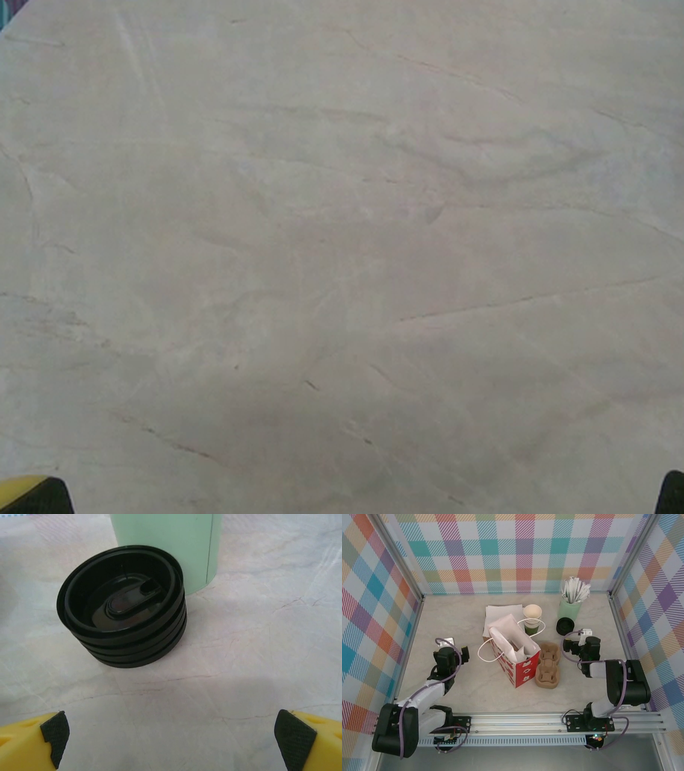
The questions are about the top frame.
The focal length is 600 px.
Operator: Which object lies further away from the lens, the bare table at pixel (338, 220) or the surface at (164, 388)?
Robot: The bare table at pixel (338, 220).
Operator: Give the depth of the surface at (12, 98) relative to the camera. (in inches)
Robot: 12.1 inches.
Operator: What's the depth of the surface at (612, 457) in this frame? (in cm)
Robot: 17.9 centimetres.
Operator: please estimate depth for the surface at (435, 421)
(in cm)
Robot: 18.9 centimetres.
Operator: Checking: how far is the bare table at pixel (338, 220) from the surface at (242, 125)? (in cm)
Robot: 7.7 centimetres.
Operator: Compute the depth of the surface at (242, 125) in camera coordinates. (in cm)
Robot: 28.5 centimetres.
